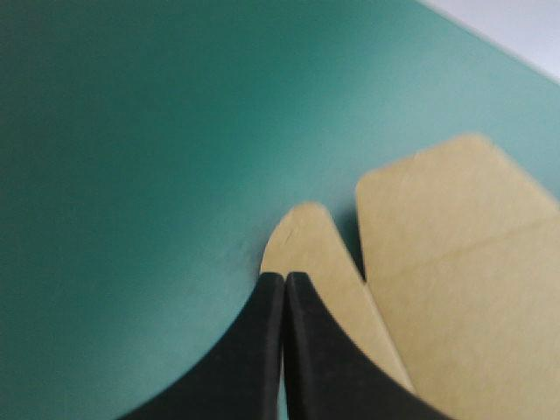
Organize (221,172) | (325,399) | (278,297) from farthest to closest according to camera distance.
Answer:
(221,172) → (278,297) → (325,399)

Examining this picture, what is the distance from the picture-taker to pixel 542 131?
1.663ft

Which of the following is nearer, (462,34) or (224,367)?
(224,367)

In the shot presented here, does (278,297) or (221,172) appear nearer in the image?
(278,297)

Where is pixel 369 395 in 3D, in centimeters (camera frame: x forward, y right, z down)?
(6.6, 1.4, 3.1)

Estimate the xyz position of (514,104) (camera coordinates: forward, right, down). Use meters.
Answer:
(0.516, 0.278, -0.101)

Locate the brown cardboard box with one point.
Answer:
[455,263]

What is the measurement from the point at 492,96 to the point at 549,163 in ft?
0.326

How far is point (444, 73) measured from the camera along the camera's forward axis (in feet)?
1.699

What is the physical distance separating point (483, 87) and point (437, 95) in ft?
0.202

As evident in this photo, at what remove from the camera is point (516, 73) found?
531 mm

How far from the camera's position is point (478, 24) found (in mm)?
573

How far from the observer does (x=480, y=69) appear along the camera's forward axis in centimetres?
52.7

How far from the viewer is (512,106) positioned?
1.688 ft

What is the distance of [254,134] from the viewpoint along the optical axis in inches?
18.06

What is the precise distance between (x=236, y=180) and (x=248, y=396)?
376 millimetres

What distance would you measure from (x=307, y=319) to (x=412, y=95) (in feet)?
1.492

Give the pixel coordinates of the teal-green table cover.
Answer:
[132, 175]

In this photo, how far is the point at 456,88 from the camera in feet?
1.681
